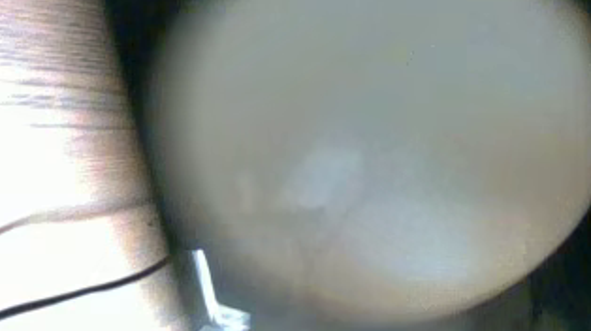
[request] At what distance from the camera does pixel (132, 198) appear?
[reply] About 356 mm
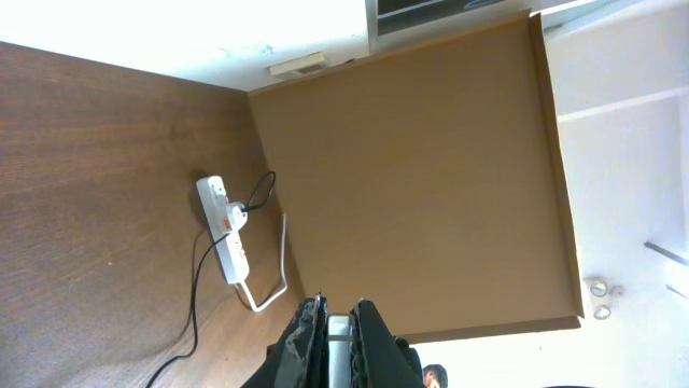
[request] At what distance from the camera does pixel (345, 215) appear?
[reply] About 1031 mm
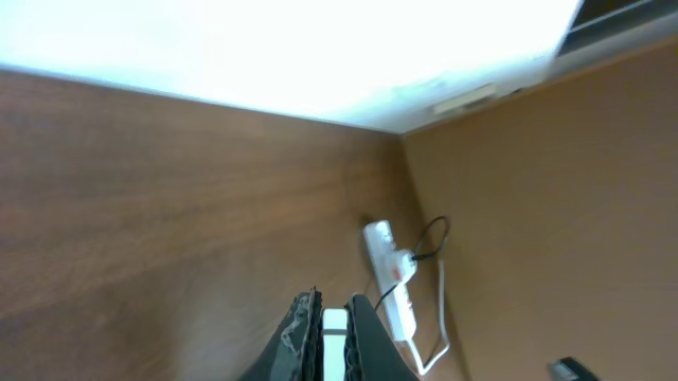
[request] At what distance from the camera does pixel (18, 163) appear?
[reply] About 206 mm
